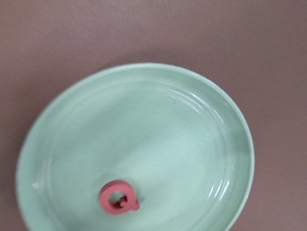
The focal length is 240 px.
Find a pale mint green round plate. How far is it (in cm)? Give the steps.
Pixel: (168, 124)
Edge pixels: (28, 228), (241, 113)
Size in the image = sqrt((241 - 28)^2 + (228 - 113)^2) = 242 px
Real size ≈ 19.4 cm
Distance from the camera = focal length * real size / size in the image = 240 * 19.4 / 242 = 19.2 cm
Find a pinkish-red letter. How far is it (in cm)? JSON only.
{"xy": [120, 197], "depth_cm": 22.2}
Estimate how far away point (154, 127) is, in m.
0.204
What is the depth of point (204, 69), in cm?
19.5
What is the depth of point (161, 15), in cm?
17.6
